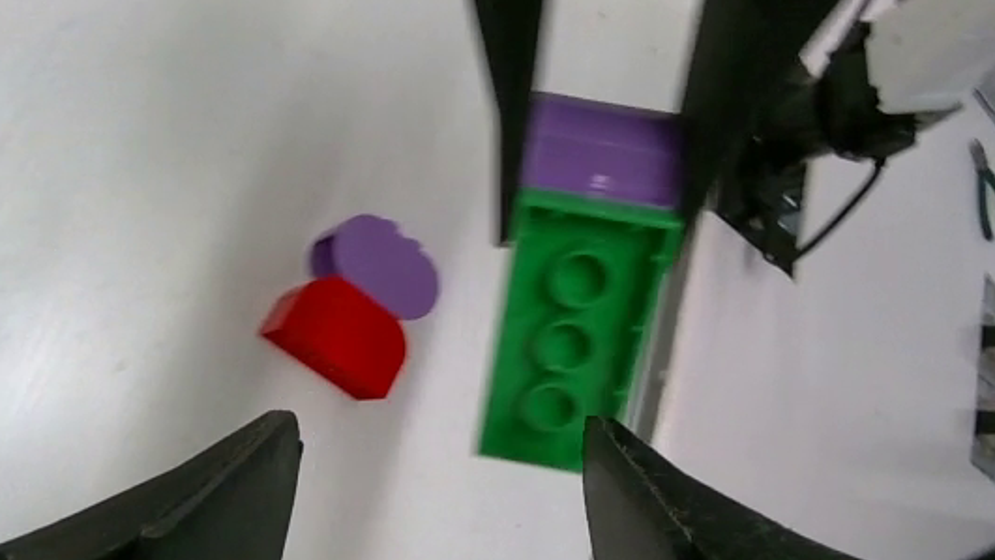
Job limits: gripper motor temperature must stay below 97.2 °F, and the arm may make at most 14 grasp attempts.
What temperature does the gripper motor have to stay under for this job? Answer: The gripper motor has to stay below 97.2 °F.
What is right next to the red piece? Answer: A purple piece with a rounded face is right next to it.
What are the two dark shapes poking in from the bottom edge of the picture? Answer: The gripper's fingers.
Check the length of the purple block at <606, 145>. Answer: It measures roughly 3.2 cm.
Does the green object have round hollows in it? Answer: Yes, three of them.
